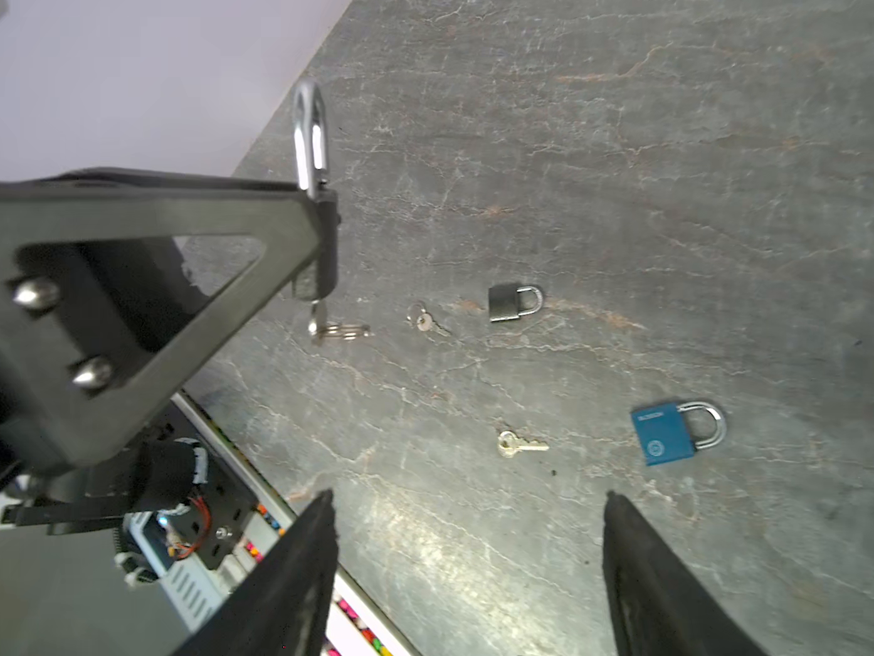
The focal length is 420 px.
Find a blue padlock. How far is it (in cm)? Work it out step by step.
Position in the image: (664, 435)
Endpoints: (639, 439), (724, 419)
Size in the image = √((724 - 639)² + (439 - 419)²) = 87 px
True size ≈ 6.5 cm
Depth = focal length × true size / size in the image = 420 × 6.5 / 87 = 31.4 cm
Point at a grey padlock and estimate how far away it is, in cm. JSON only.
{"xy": [505, 294], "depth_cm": 40.1}
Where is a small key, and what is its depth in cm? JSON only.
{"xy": [509, 443], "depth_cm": 36.3}
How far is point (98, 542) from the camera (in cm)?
47.4
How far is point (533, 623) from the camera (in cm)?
31.3
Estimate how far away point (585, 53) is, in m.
0.483
